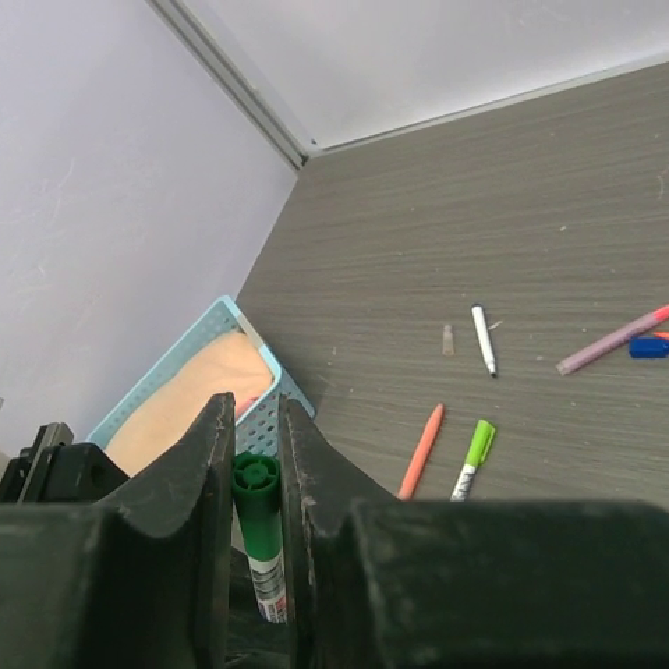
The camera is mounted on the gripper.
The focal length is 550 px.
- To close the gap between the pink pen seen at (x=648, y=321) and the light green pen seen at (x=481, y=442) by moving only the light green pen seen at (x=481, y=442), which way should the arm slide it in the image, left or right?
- Right
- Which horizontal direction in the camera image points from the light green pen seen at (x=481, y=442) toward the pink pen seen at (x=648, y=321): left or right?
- Right
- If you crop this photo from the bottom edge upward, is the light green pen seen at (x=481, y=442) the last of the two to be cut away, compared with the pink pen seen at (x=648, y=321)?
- No
